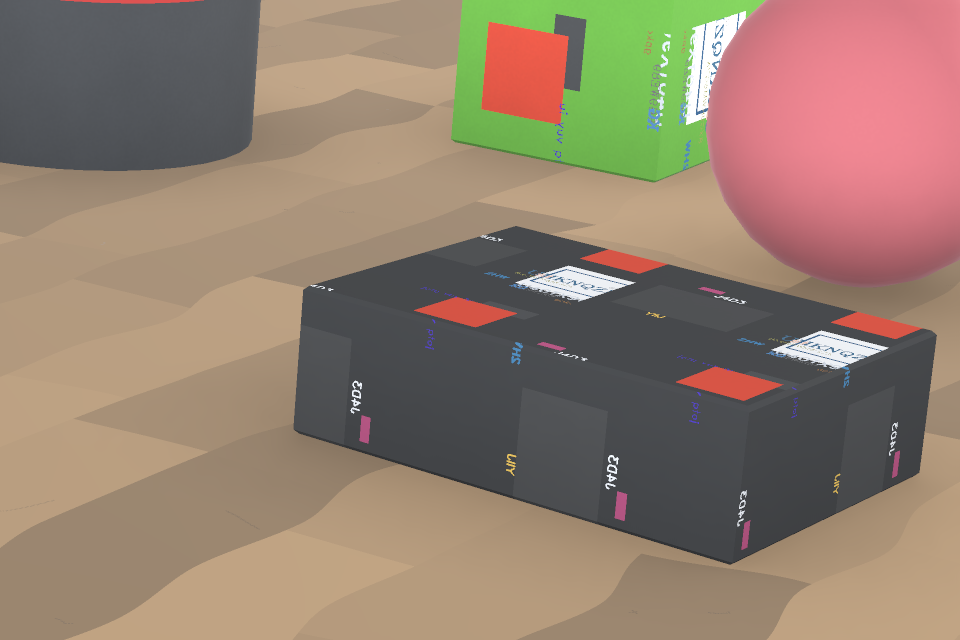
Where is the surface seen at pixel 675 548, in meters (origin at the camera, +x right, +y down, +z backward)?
(0.033, 0.039, -0.557)

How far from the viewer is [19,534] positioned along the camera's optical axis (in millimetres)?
537

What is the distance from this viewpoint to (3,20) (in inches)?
30.10

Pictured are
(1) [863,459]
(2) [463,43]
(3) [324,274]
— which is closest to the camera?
(1) [863,459]

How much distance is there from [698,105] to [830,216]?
0.129 m

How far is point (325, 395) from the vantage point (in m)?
0.592

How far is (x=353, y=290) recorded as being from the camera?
590 millimetres

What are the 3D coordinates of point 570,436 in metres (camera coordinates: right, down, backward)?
(0.015, 0.020, -0.564)

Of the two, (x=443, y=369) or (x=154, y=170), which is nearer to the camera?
(x=443, y=369)

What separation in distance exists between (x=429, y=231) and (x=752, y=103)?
8.6 cm

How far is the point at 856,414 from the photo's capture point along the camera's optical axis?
1.891 ft

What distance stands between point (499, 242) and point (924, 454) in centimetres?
9.0

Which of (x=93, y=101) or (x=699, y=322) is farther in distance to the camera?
(x=93, y=101)

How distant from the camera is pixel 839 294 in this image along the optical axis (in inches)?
28.45

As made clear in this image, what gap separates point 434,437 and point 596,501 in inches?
1.35

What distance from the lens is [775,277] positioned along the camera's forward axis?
2.402ft

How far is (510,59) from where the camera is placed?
2.689 ft
